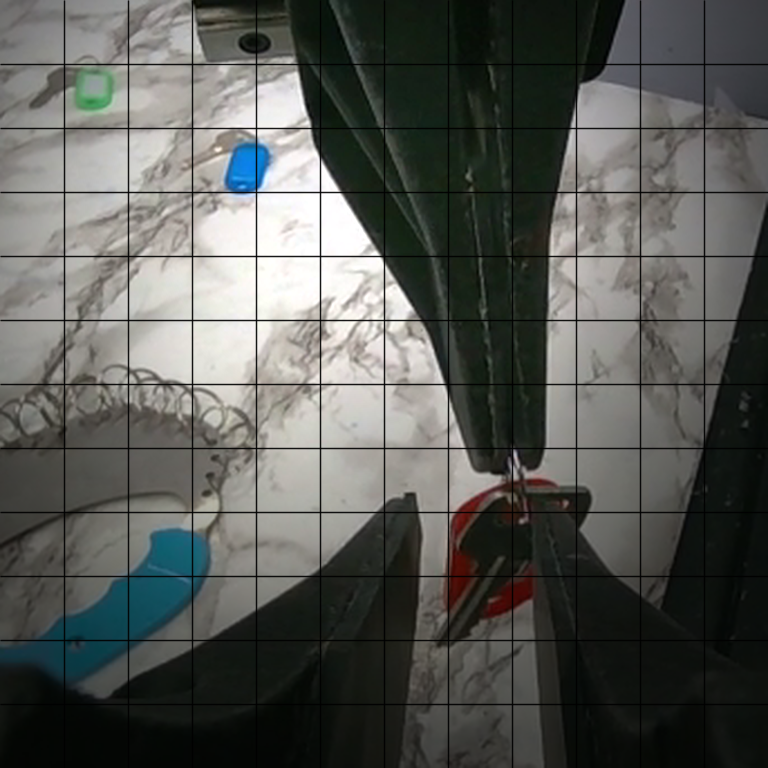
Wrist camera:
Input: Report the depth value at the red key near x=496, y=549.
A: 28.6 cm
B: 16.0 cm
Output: B: 16.0 cm
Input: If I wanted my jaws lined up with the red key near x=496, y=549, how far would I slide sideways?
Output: right: 0.3 cm
